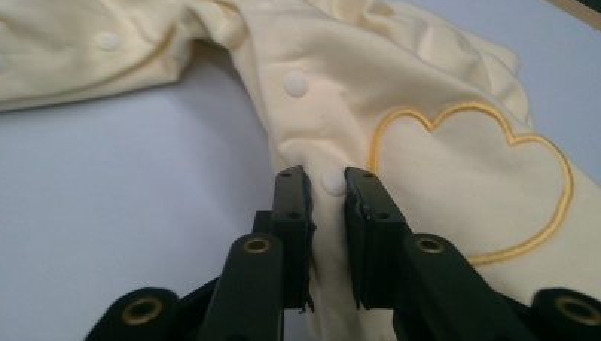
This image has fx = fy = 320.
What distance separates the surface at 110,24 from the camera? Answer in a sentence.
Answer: That's 13.9 cm.
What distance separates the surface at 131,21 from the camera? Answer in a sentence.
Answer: That's 14.5 cm.
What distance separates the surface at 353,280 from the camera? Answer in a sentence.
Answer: That's 8.6 cm.
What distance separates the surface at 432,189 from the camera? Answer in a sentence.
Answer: That's 11.5 cm.
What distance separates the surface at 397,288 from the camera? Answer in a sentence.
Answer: That's 7.2 cm.
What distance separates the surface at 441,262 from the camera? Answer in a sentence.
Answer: That's 6.3 cm.
